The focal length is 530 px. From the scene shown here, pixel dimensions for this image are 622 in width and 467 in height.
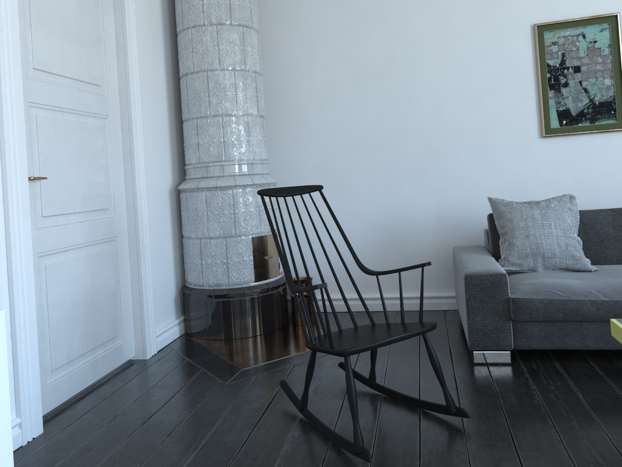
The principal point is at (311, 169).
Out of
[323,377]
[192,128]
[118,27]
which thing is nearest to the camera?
[323,377]

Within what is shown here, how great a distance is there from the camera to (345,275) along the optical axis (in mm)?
4111

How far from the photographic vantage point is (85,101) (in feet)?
9.76

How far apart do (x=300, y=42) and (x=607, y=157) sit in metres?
2.38

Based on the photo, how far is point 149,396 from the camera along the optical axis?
2.69 meters

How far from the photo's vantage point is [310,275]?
417 cm

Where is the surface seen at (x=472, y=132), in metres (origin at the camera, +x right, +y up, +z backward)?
(1.18, 0.27, -3.92)

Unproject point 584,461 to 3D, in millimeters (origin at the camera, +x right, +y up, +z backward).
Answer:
(945, -1008, -1850)

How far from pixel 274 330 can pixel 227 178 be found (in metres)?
1.10

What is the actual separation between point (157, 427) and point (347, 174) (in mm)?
2285

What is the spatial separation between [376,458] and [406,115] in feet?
8.43

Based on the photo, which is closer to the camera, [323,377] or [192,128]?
[323,377]

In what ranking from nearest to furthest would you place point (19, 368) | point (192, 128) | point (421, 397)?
1. point (19, 368)
2. point (421, 397)
3. point (192, 128)

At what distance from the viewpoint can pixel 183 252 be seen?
391 cm

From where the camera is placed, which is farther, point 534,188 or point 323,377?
point 534,188

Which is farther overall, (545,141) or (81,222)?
(545,141)

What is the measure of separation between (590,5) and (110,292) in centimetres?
370

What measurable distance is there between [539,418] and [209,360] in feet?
5.99

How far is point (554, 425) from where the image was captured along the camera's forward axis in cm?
213

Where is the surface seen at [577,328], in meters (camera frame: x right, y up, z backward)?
(1.35, -0.80, -2.71)

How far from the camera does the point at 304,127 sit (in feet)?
13.7

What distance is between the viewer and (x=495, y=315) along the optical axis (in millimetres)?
2787

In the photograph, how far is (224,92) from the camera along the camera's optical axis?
3669mm
